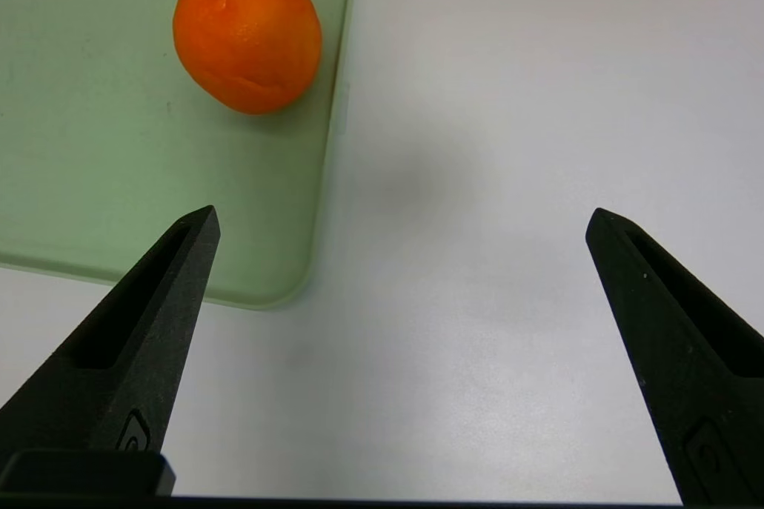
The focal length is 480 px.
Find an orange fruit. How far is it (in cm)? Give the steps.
Location: (245, 24)
Endpoints: (175, 44), (321, 44)
Span in the image = 321 - 175 = 146 px
Physical span ≈ 7.2 cm
Distance = focal length · physical span / span in the image = 480 · 7.2 / 146 = 23.7 cm
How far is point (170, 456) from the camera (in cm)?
29.6
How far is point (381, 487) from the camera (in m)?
0.280
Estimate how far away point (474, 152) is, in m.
0.280
